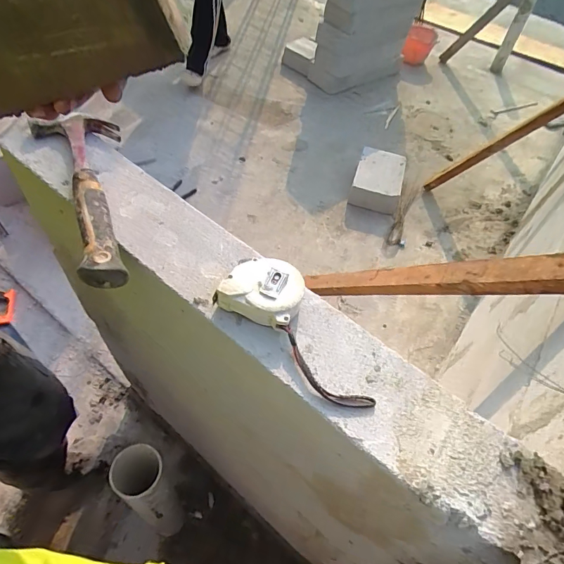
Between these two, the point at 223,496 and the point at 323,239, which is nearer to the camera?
the point at 223,496

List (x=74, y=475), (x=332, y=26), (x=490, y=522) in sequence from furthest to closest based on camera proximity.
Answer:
1. (x=332, y=26)
2. (x=74, y=475)
3. (x=490, y=522)

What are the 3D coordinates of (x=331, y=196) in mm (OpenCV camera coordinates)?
(233, -402, 1878)

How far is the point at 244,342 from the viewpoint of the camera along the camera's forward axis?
0.373 m

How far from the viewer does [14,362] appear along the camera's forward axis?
608 millimetres

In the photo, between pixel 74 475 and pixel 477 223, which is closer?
pixel 74 475

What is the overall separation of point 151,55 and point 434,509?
15.42 inches

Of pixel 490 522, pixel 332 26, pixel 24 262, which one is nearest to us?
pixel 490 522

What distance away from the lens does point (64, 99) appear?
290mm

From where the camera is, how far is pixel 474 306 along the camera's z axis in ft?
4.820

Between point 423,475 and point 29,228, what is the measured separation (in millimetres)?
1697

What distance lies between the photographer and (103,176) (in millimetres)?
488

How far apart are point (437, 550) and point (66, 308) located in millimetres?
1311

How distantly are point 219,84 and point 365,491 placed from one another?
8.917 ft

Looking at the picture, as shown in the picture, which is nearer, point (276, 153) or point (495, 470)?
point (495, 470)

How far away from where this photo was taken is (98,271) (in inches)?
14.69

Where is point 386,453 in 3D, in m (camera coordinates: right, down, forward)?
(0.086, 0.142, 0.330)

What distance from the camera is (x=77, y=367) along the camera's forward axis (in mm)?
1226

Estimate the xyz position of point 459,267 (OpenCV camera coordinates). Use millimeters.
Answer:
(349, -28, 786)

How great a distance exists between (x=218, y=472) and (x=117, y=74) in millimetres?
1012

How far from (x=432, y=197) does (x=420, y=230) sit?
23.9 cm

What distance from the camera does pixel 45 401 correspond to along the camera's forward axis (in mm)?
647

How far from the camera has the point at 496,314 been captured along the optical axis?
3.669 feet
